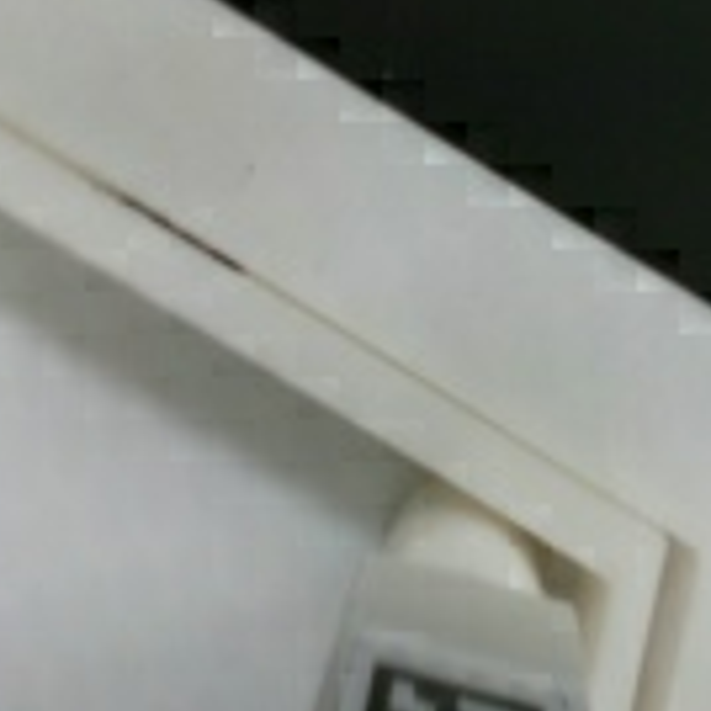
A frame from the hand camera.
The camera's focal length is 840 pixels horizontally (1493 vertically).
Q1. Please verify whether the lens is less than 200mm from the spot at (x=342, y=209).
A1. yes

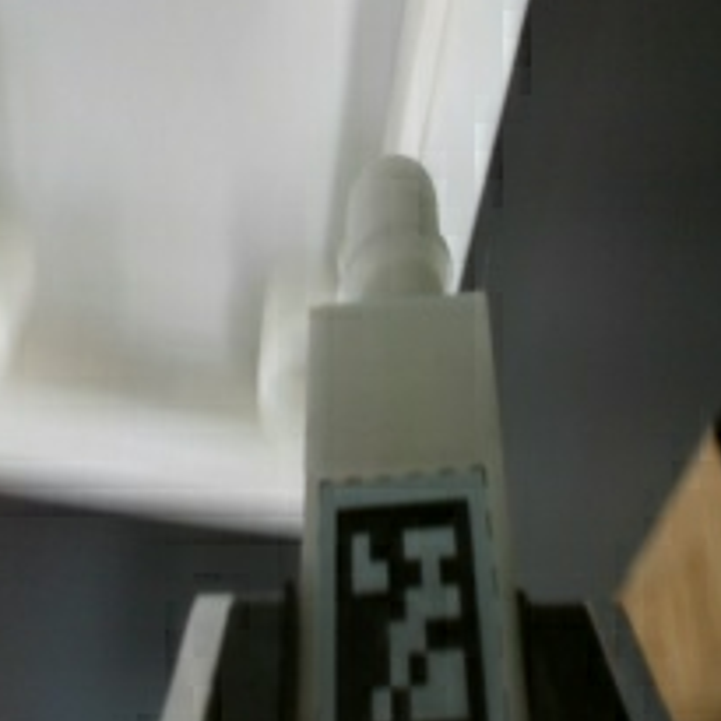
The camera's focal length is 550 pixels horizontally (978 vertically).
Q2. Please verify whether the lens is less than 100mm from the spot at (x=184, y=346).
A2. no

